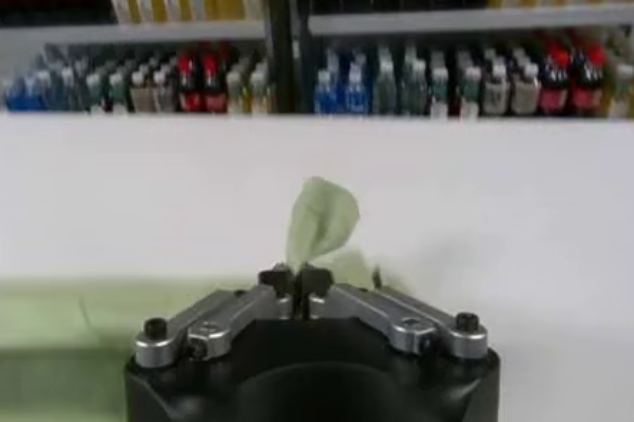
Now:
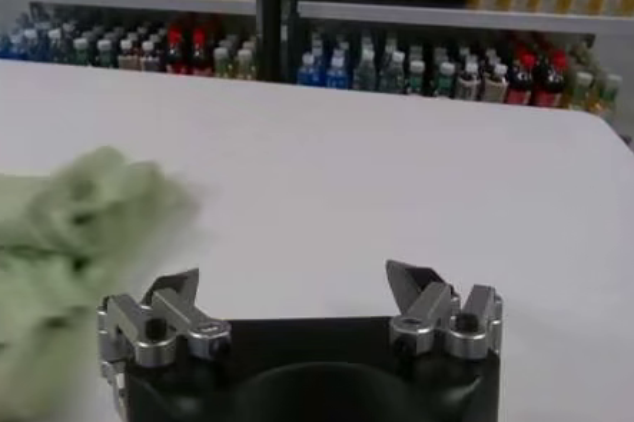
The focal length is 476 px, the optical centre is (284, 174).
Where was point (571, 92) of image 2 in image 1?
[613, 87]
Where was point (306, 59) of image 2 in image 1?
[322, 76]
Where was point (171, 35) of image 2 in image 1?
[181, 63]
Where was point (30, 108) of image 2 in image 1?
[20, 167]
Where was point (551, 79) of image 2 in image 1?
[589, 76]
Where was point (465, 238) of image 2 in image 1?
[515, 303]
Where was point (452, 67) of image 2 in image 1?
[478, 73]
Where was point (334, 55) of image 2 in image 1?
[351, 70]
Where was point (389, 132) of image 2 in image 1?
[413, 166]
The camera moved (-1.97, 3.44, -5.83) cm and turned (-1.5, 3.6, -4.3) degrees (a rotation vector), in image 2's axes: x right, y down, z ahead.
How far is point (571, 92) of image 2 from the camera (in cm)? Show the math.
Match in image 1: (613, 87)
Lens distortion: small
With the camera's turn undone = (613, 87) rotated by (1.5, -3.6, 4.3) degrees = (578, 101)
Shift in y = 101 - 92 = 9 px, too small to triangulate
Estimated depth ~ 124.5 cm
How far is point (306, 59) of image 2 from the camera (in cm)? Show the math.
Match in image 1: (322, 76)
Lens distortion: small
With the camera's turn undone = (322, 76) rotated by (1.5, -3.6, 4.3) degrees = (300, 65)
Shift in x = 300 - 306 = -6 px, too small to triangulate
Estimated depth ~ 132.8 cm
